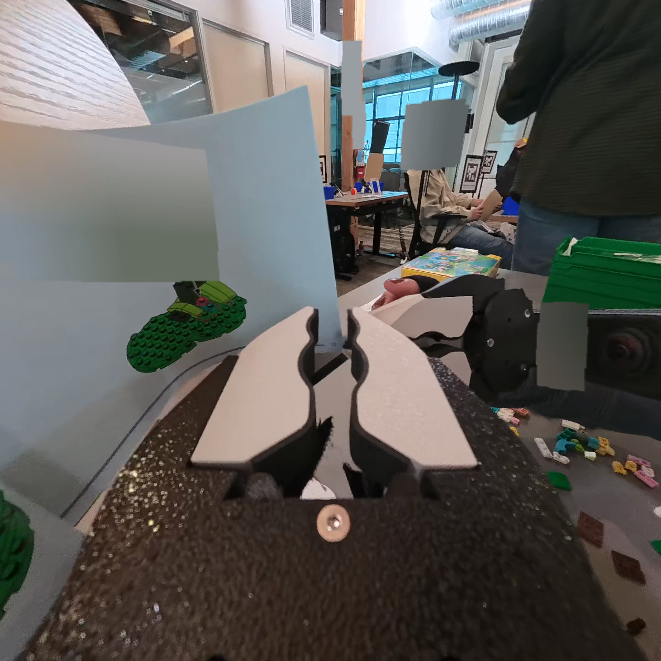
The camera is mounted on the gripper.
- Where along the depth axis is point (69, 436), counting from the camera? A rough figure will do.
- 10 centimeters.
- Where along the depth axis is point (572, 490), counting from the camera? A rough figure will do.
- 28 centimeters.
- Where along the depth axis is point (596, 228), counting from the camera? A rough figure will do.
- 80 centimeters.
